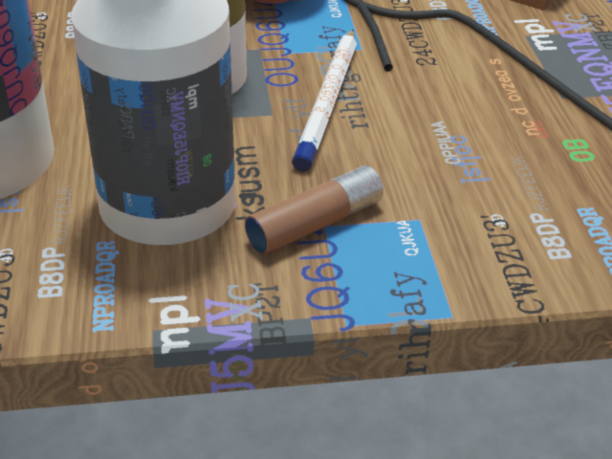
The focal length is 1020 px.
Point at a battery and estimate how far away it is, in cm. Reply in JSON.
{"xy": [313, 209], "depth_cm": 45.0}
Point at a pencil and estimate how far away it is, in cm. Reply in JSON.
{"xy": [324, 104], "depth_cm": 52.7}
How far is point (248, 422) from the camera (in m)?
1.482
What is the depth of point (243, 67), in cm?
55.3
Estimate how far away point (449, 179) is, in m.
0.495
